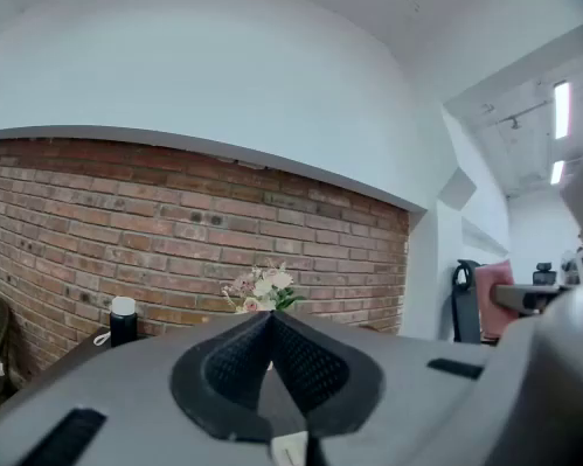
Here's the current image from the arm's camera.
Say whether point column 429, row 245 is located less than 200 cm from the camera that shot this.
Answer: yep
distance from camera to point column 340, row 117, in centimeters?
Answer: 65.8 cm
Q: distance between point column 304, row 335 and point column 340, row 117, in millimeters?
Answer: 817 mm
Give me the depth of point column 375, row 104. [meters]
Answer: 0.765 m
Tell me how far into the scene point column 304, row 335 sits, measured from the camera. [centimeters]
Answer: 8.0 cm
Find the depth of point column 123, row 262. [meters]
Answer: 0.434 m
